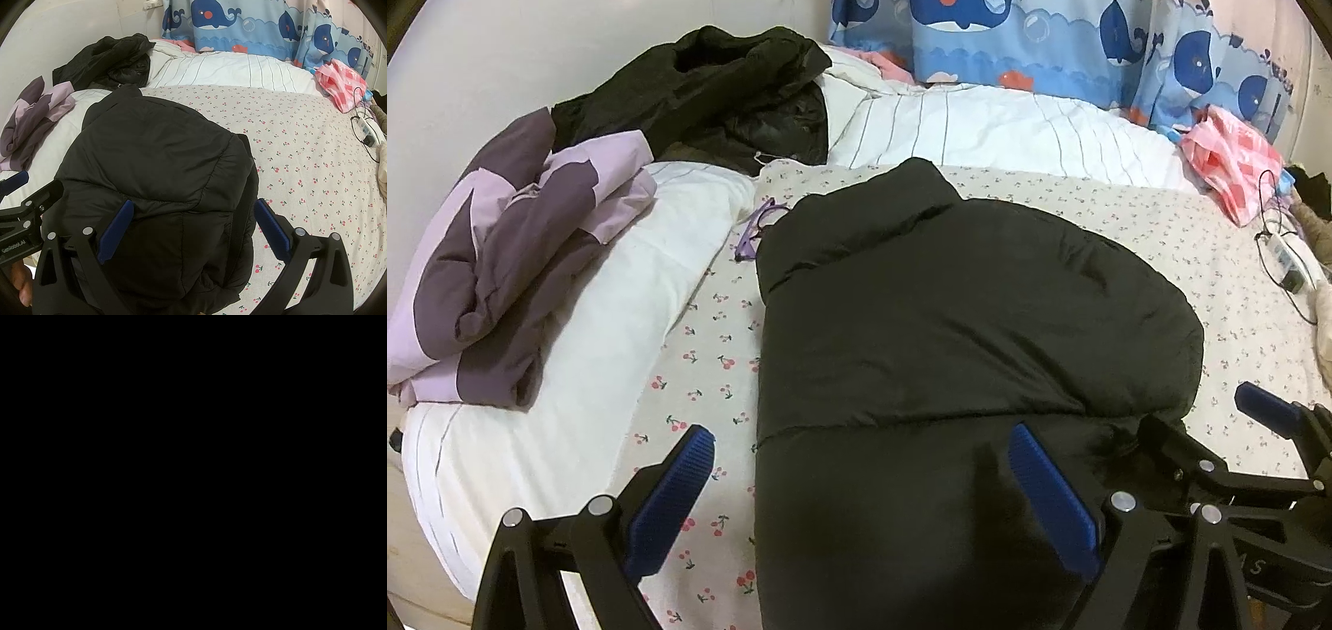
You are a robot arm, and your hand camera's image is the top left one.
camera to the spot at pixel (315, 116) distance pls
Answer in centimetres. ~36.8 cm
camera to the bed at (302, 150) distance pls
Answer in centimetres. ~29.7 cm
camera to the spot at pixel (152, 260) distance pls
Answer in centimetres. ~9.6 cm
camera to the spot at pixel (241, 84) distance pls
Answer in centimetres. ~52.9 cm
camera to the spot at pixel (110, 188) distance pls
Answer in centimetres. ~12.7 cm
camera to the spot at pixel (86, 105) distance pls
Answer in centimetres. ~40.5 cm
